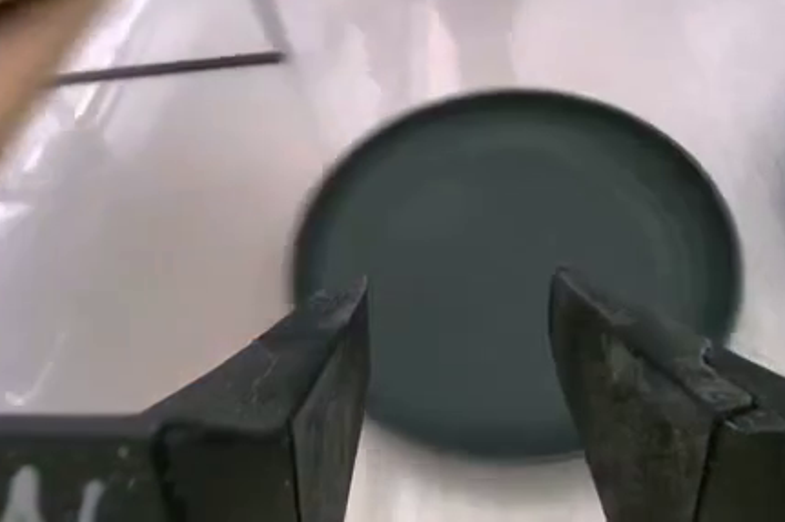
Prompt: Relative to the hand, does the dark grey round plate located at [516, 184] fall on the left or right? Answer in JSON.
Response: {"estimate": "right"}

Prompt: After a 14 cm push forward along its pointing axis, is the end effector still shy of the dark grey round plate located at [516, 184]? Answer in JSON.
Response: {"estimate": true}

